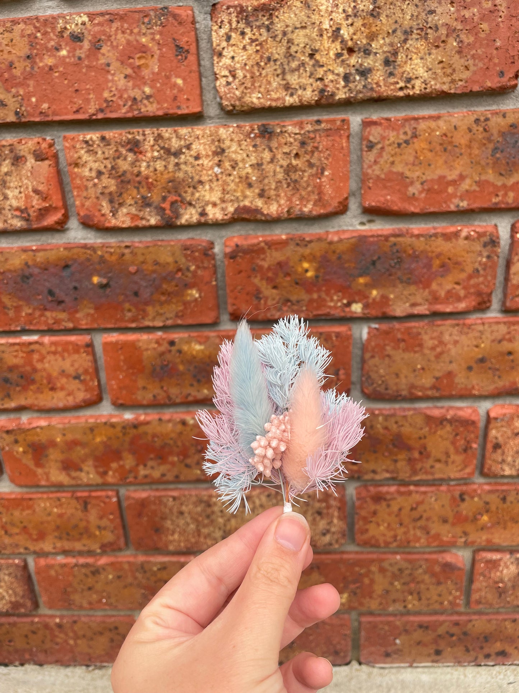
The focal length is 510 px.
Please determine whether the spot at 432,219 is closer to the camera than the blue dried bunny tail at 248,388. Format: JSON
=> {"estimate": false}
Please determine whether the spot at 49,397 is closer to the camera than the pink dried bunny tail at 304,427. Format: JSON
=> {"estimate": false}
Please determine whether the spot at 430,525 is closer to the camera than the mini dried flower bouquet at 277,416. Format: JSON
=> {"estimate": false}
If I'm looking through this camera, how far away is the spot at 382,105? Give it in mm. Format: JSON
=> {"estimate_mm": 252}
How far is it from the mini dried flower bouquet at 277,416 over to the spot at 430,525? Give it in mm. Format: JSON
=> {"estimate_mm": 146}
